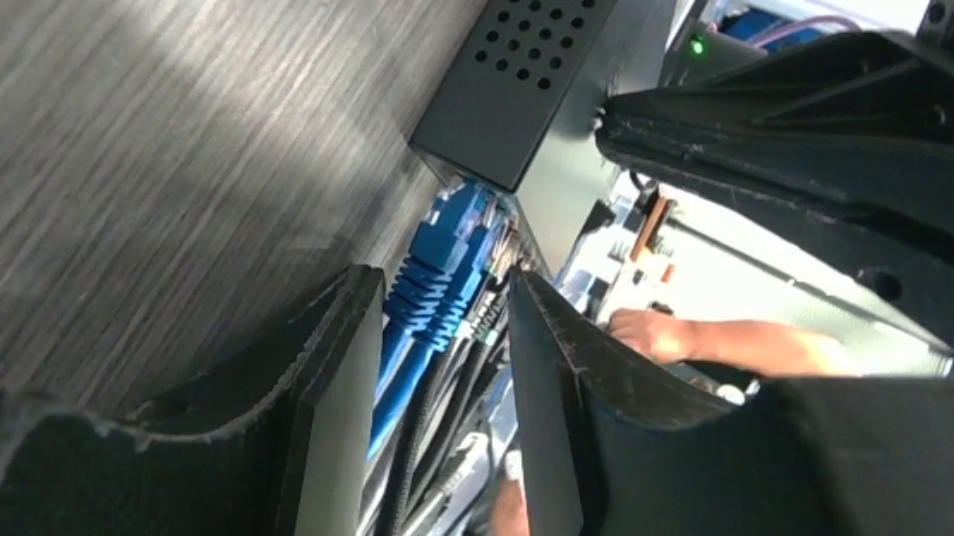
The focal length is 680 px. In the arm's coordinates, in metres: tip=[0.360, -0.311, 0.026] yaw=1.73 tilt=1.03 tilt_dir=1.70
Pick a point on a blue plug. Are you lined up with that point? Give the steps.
Blue plug: pixel (448, 246)
Spot straight below the gripper: (436, 271)
Error right in the picture ≈ 0.004 m
Error up in the picture ≈ 0.005 m
Picture right, in the arm's axes = (cos(yaw), sin(yaw)) = (cos(1.73), sin(1.73)) = (-0.159, 0.987)
Picture up, in the arm's axes = (-sin(yaw), cos(yaw)) = (-0.987, -0.159)
Move = error right * picture right + error up * picture up = 0.004 * (-0.159, 0.987) + 0.005 * (-0.987, -0.159) = (-0.006, 0.003) m
Target = tip + move = (0.360, -0.311) + (-0.006, 0.003) = (0.354, -0.308) m
Length of the move = sqrt((-0.006)^2 + 0.003^2) = 0.007 m
Lined up (within 0.02 m)? 0.007 < 0.02, so yes
